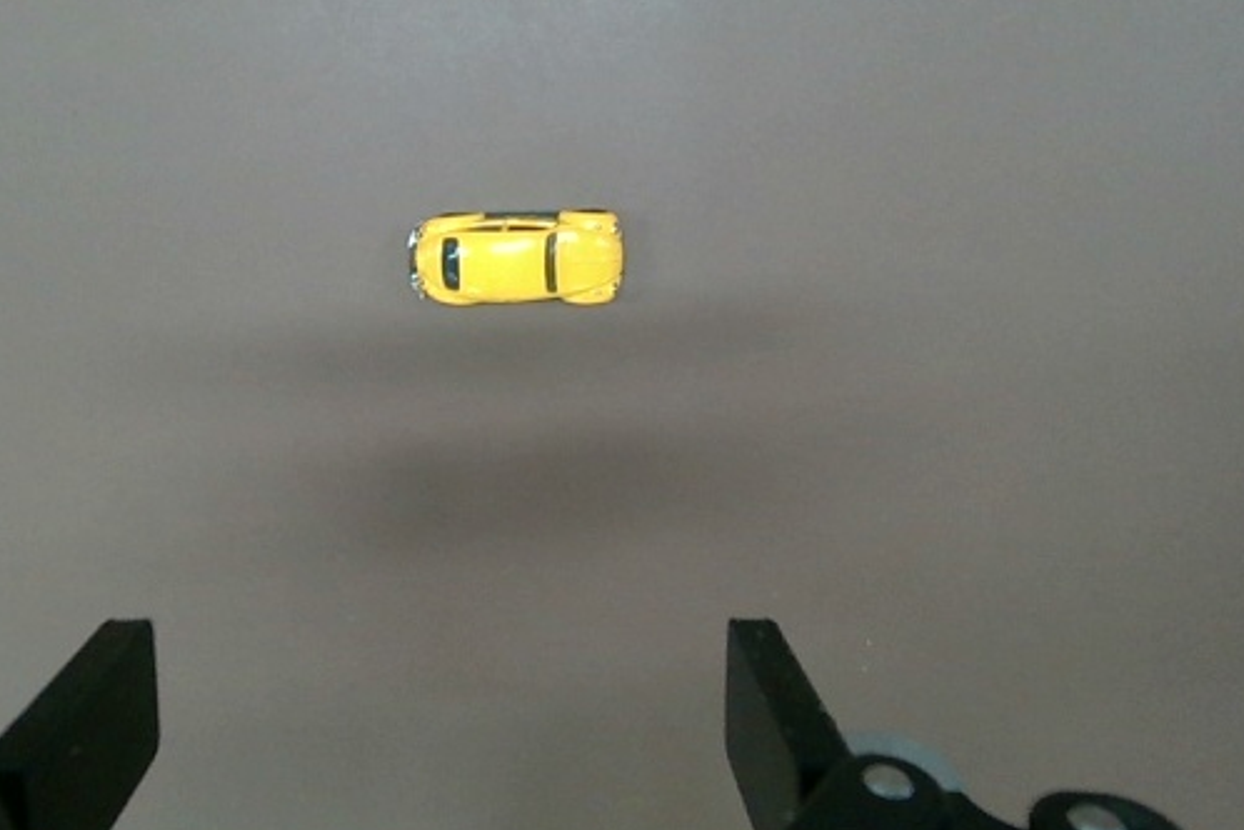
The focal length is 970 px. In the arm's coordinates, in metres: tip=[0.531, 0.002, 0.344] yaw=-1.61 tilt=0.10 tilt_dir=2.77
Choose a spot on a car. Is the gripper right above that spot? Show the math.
Car: pixel (518, 258)
Going straight down, the gripper lands at: (506, 278)
Error right in the picture ≈ 0.006 m
Error up in the picture ≈ 0.010 m
Picture right, in the arm's axes = (cos(yaw), sin(yaw)) = (cos(-1.61), sin(-1.61)) = (-0.039, -0.999)
Picture up, in the arm's axes = (-sin(yaw), cos(yaw)) = (0.999, -0.039)
Move = error right × picture right + error up × picture up = 0.006 × (-0.039, -0.999) + 0.010 × (0.999, -0.039) = (0.010, -0.006) m
Goal = tip + move = (0.531, 0.002) + (0.010, -0.006) = (0.541, -0.004) m
Length of the move = √(0.010² + (-0.006)²) = 0.012 m
Lined up (within 0.02 m)? 0.012 < 0.02, so yes
